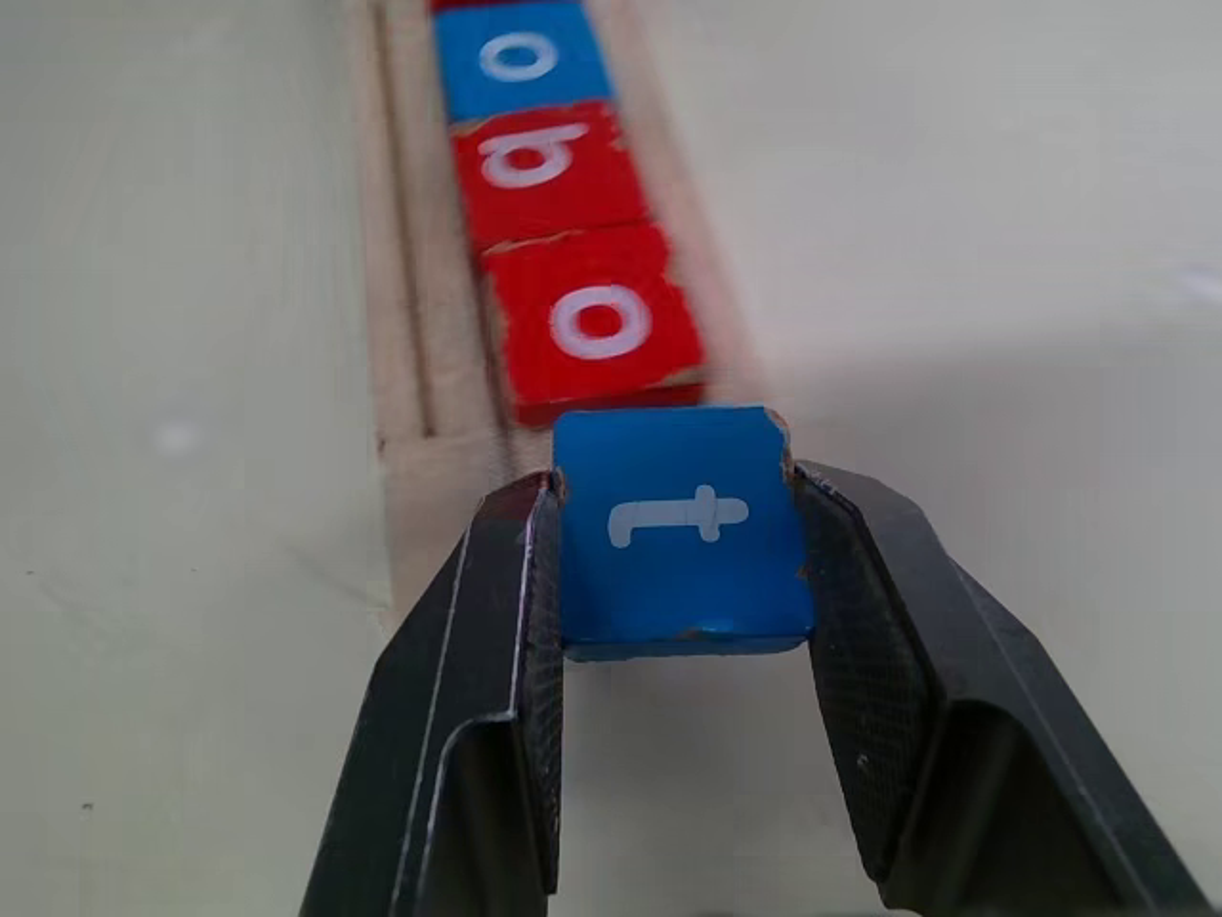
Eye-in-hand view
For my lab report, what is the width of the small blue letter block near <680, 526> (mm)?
Somewhere near 29 millimetres.

